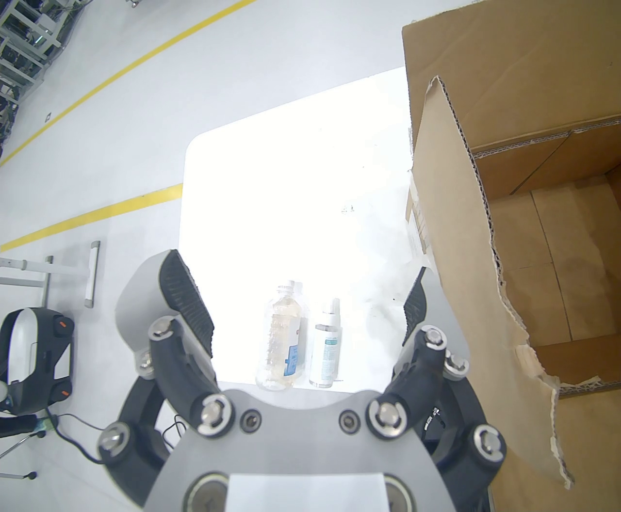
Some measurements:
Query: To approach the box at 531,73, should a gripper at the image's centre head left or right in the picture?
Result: right
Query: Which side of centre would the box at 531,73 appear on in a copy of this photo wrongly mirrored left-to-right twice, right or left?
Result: right
